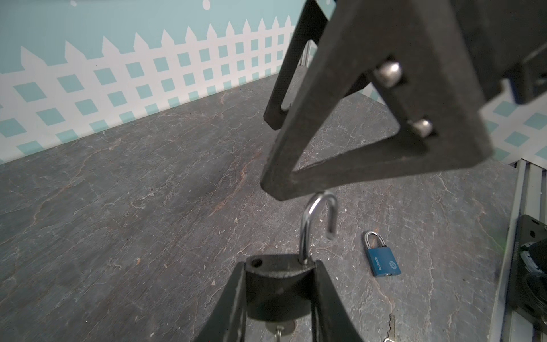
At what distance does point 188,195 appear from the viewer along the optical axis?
344 millimetres

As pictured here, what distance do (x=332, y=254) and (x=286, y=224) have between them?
8.2 centimetres

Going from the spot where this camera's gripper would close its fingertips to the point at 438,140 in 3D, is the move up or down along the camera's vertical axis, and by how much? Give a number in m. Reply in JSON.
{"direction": "up", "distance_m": 0.058}

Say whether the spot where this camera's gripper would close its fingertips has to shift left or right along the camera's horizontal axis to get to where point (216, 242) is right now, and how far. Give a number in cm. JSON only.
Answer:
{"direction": "left", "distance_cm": 9.2}

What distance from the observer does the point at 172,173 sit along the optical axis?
37.3 centimetres

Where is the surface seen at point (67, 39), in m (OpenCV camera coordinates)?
(-0.401, -0.224, 0.365)

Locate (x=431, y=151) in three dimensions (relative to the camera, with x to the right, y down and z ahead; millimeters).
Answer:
(51, -4, 63)

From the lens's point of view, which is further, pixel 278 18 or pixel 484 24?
pixel 278 18

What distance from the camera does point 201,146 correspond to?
43.0cm

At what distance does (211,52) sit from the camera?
558mm

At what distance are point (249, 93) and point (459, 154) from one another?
1.973 feet

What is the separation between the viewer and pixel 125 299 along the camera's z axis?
23.9 cm

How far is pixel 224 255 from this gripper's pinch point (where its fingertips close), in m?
0.216

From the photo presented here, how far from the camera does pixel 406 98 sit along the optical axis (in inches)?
2.11

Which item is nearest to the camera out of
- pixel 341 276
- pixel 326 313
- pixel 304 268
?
pixel 326 313

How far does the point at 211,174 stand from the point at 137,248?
0.158 m

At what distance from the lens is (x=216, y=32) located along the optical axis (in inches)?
21.32

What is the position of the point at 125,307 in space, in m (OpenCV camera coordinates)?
(-0.187, 0.163, 0.234)

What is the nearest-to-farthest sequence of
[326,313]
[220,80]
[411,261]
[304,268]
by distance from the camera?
[326,313]
[304,268]
[411,261]
[220,80]

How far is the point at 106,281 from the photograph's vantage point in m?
0.250

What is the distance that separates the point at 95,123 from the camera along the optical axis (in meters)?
0.458

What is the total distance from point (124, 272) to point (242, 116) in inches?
15.11

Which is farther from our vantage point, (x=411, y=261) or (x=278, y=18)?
(x=278, y=18)

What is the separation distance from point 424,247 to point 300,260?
330 mm

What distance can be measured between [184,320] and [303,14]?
31.2 centimetres

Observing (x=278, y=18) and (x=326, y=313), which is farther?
(x=278, y=18)

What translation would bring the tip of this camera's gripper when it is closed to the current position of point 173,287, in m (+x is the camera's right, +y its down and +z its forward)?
(-0.136, 0.100, 0.157)
